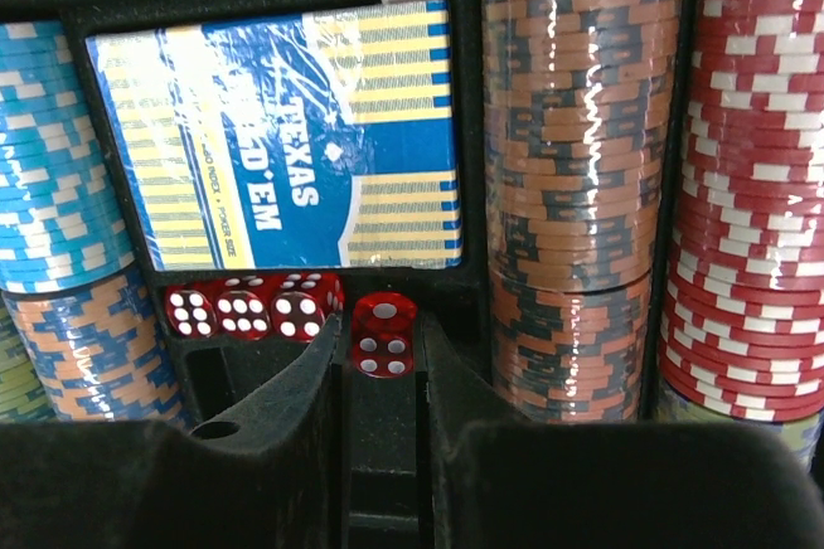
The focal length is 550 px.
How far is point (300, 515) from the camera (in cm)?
6.0
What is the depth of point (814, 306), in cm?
11.3
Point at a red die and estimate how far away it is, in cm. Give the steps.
Pixel: (384, 311)
Endpoints: (384, 292), (384, 377)
Size in pixels = 377 - 292 = 85 px
Physical size ≈ 2.2 cm
Distance = focal length * physical size / size in pixels = 550 * 2.2 / 85 = 14.2 cm
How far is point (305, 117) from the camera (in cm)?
13.3
